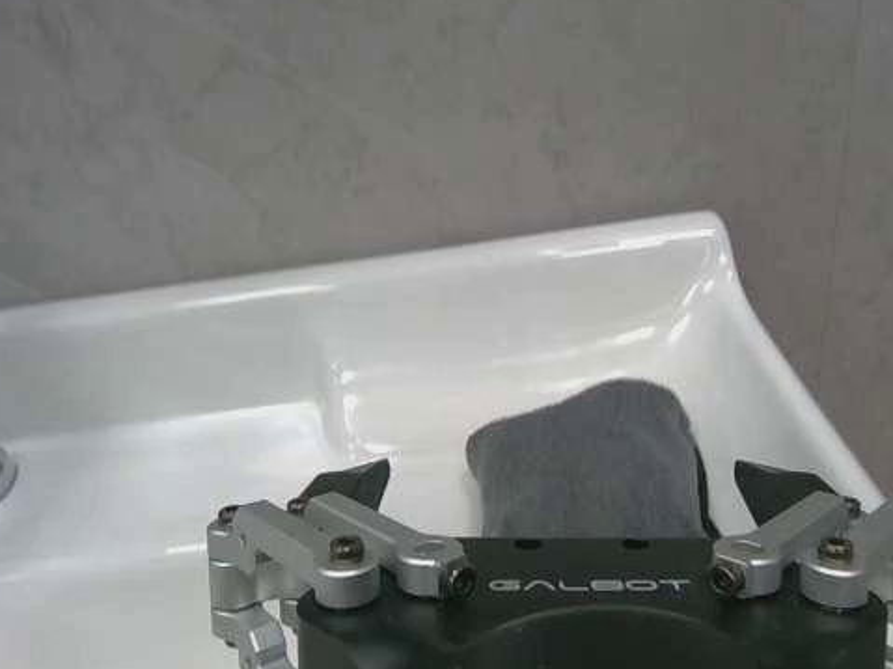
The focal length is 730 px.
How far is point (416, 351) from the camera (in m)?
0.367
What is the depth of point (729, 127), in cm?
37.4
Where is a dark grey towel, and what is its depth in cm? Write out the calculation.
Location: (597, 464)
Edges: (471, 466), (698, 456)
Size in pixels = sqrt((698 - 471)^2 + (466 - 456)^2) = 227 px
Physical size ≈ 9.0 cm
Depth = focal length * physical size / size in pixels = 730 * 9.0 / 227 = 28.9 cm
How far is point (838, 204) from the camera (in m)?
0.405
